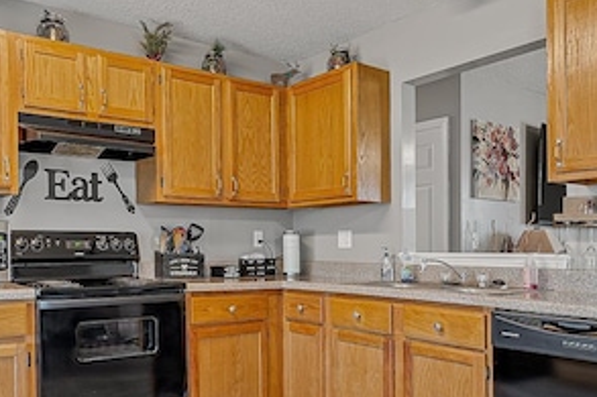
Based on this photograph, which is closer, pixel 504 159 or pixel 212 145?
pixel 212 145

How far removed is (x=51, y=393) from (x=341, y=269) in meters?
2.09

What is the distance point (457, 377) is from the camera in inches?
103

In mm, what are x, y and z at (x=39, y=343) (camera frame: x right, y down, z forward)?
(-1205, 673, 2620)

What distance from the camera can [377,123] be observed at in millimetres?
3821

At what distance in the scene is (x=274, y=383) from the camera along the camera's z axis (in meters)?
3.49

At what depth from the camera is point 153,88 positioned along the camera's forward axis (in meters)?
3.48

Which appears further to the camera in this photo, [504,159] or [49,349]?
[504,159]

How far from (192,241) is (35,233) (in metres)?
1.07

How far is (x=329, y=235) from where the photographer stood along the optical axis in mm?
4233

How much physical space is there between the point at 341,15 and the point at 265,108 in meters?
0.76

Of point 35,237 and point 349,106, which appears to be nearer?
point 35,237

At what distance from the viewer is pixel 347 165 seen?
12.2ft

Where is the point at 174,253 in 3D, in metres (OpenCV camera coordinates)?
(-0.80, 0.35, 3.74)

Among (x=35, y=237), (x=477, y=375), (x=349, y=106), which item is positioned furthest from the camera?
(x=349, y=106)

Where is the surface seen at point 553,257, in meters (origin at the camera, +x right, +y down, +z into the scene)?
(1.17, 0.28, 2.95)

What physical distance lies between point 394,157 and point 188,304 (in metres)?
1.59

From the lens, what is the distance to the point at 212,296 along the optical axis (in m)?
3.27

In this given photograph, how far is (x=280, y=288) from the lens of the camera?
354cm

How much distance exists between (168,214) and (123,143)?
2.29 ft

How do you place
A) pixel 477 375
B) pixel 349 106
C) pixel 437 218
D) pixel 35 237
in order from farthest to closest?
pixel 437 218 > pixel 349 106 > pixel 35 237 > pixel 477 375

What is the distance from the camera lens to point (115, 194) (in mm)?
3609

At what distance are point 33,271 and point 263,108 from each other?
1.82 metres
